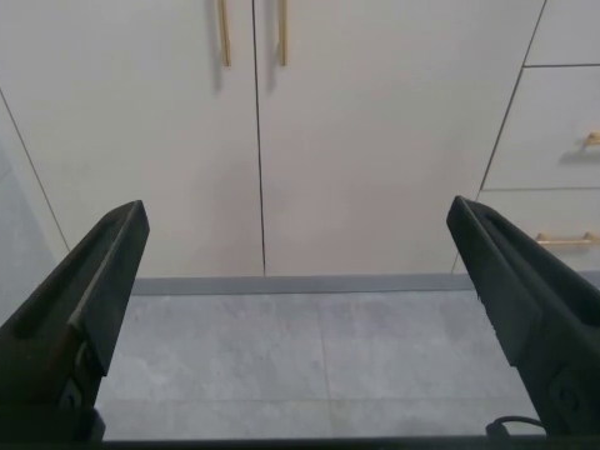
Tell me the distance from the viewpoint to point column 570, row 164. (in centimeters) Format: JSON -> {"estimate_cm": 76.8}
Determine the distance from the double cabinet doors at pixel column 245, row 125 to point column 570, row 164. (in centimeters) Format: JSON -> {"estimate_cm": 59.2}
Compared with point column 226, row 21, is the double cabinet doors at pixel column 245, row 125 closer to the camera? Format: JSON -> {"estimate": false}
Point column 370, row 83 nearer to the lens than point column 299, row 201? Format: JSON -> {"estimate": true}
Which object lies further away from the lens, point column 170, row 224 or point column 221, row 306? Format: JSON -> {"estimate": "point column 221, row 306"}
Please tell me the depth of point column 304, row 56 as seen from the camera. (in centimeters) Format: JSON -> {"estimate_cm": 60.5}
